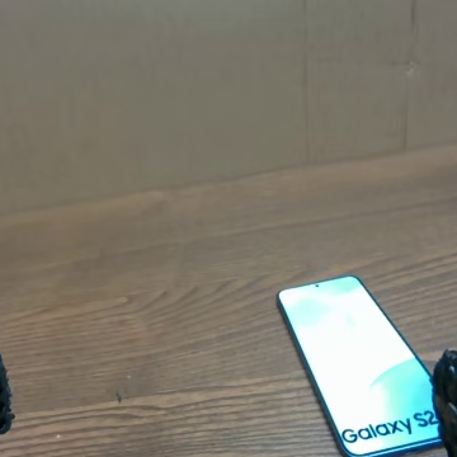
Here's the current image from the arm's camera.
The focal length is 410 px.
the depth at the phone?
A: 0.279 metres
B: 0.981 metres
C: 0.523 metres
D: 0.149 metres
A
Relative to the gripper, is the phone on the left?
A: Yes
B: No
B
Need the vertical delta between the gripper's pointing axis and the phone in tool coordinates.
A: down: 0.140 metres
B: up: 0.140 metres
A
